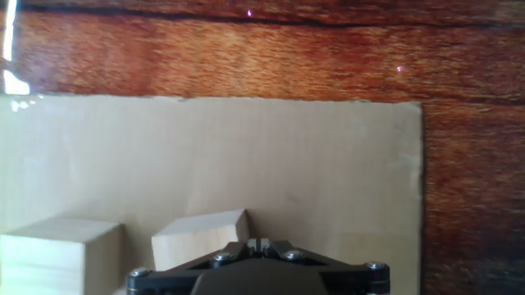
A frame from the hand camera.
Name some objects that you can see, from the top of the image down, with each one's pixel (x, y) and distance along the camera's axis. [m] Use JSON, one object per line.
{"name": "beige cardboard sheet", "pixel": [336, 180], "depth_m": 0.301}
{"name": "light wooden block", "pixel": [57, 256], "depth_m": 0.248}

